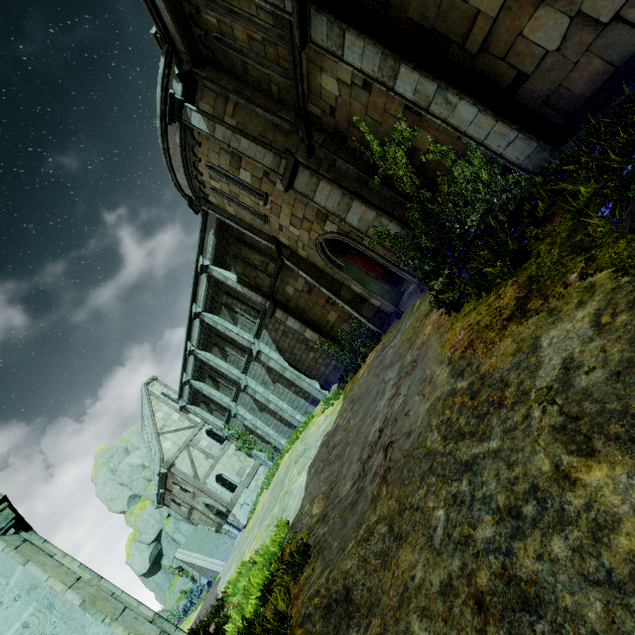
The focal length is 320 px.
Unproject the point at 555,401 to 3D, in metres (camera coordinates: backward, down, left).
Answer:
(-2.44, 0.64, -1.83)

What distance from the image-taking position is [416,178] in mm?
7957

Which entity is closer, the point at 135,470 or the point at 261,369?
the point at 261,369

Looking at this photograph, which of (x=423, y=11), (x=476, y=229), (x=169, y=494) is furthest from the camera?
(x=169, y=494)

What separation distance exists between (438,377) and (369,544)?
2418 millimetres

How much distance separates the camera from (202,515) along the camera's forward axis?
86.8ft

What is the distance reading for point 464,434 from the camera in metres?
3.33

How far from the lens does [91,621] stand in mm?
4852

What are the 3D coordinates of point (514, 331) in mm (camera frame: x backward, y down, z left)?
(-3516, 159, -2181)

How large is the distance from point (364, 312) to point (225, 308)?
966 cm

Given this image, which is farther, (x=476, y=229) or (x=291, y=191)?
(x=291, y=191)

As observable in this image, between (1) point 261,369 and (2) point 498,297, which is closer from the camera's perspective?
(2) point 498,297

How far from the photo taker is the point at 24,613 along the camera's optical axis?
4793 millimetres

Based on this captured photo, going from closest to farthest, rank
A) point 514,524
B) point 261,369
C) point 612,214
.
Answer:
point 514,524 < point 612,214 < point 261,369

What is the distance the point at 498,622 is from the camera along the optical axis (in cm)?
200

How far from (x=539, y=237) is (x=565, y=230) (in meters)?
0.44

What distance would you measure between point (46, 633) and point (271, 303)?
13.2 m

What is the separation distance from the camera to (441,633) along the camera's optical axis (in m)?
2.30

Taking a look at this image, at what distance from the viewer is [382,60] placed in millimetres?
5566

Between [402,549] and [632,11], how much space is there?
6557mm

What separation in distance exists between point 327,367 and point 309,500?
32.5 ft

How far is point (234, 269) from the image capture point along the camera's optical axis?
17141 millimetres

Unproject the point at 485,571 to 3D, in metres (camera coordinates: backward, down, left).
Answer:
(-2.26, 1.80, -1.20)
